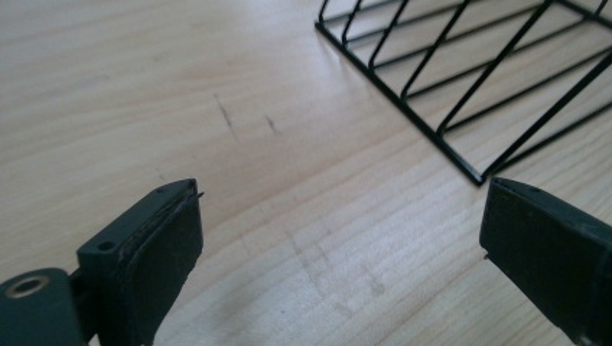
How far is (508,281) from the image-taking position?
5.10 inches

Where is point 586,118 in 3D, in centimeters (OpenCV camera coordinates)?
(16.2, -3.2, 18.0)

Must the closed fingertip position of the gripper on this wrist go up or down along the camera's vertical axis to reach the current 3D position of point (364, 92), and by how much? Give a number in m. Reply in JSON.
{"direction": "up", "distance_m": 0.057}

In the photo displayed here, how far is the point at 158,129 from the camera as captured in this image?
6.93 inches

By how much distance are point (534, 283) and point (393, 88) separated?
0.143m

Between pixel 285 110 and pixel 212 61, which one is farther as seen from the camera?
pixel 212 61

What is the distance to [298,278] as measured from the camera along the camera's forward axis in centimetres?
13.1

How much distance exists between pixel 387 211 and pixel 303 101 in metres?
0.083

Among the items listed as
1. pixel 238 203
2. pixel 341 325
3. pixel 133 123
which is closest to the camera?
pixel 341 325

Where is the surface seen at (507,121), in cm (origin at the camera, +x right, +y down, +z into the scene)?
(11.6, -3.0, 18.0)

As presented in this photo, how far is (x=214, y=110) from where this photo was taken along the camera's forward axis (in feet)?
0.604

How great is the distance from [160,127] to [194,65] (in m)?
0.055

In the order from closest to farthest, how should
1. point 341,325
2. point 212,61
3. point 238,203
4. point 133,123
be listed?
1. point 341,325
2. point 238,203
3. point 133,123
4. point 212,61

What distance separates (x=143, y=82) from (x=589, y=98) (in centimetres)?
27.6

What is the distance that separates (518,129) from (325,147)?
0.111 m

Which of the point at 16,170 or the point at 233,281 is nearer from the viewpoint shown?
the point at 233,281

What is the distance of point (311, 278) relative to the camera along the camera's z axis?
13.1 centimetres

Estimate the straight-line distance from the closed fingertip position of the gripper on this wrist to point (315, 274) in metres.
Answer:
0.040

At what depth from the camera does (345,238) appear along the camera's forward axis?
0.141 meters

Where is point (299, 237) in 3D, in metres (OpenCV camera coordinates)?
(-0.003, 0.029, 0.141)

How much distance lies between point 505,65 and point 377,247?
16.2 cm

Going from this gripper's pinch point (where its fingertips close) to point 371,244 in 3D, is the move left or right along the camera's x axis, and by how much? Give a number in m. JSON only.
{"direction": "right", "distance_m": 0.019}

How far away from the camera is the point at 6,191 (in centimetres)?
15.4

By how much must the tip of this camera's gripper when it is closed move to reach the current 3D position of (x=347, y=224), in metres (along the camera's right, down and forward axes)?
(0.009, 0.016, 0.031)

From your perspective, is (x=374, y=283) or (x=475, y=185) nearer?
(x=374, y=283)

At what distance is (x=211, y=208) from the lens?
14.9 cm

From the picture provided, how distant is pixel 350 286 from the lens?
12.9 centimetres
